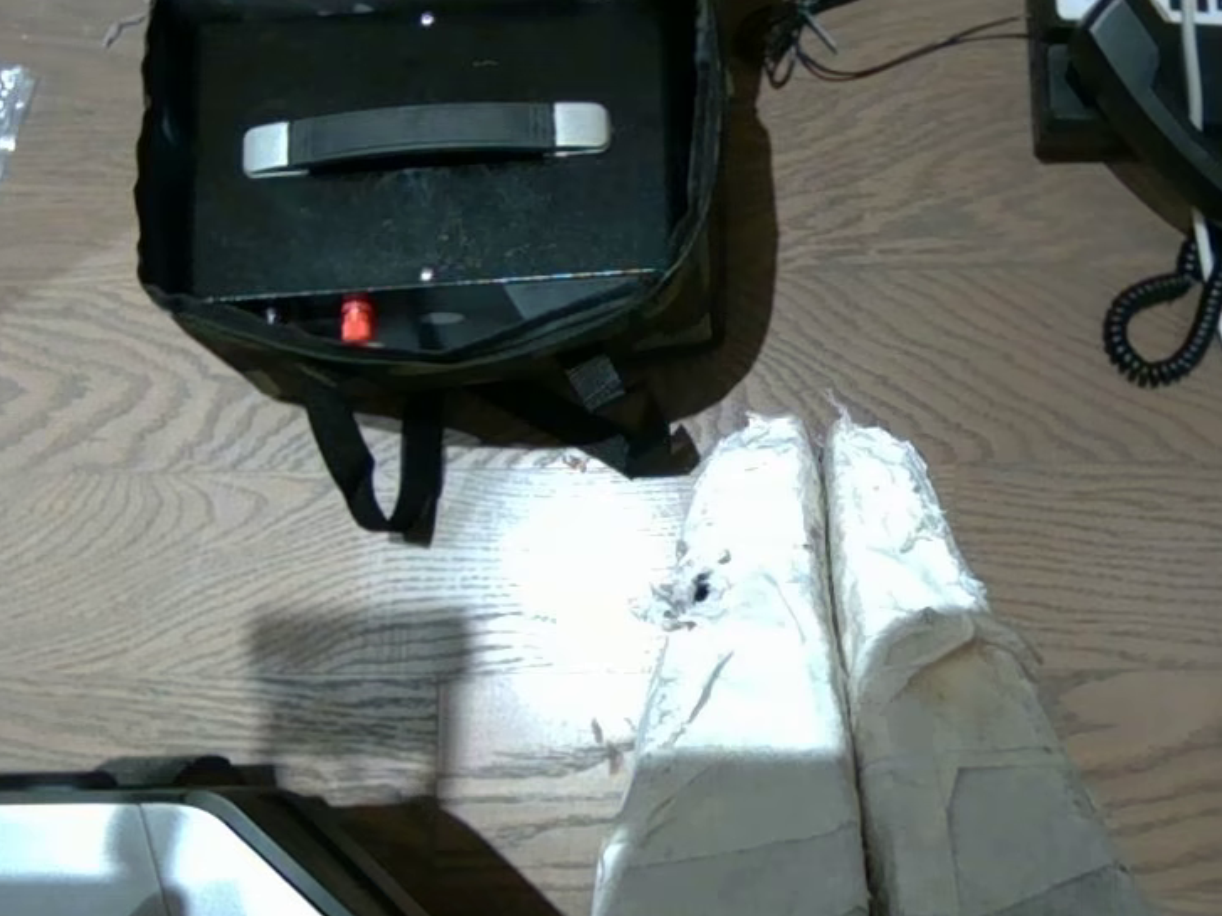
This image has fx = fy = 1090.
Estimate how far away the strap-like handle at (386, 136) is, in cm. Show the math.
Real span ≈ 20.0 cm
Endpoints: (243, 148), (608, 120)
Apparent span = sqrt((608 - 243)^2 + (148 - 120)^2) = 366 px
Distance = focal length * real span / apparent span = 1090 * 20.0 / 366 = 59.6 cm
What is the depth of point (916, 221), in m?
0.74
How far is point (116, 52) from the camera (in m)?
0.77
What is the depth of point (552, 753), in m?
0.68
